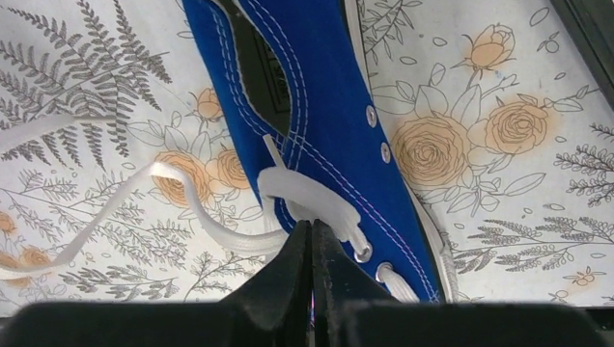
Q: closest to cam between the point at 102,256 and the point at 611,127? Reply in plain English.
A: Of the point at 102,256 and the point at 611,127, the lower depth value goes to the point at 611,127.
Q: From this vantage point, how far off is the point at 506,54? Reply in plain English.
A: From the viewpoint of this photo, the point at 506,54 is 17.7 centimeters away.
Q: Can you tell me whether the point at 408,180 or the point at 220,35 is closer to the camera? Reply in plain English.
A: Between the point at 408,180 and the point at 220,35, the lens is nearest to the point at 220,35.
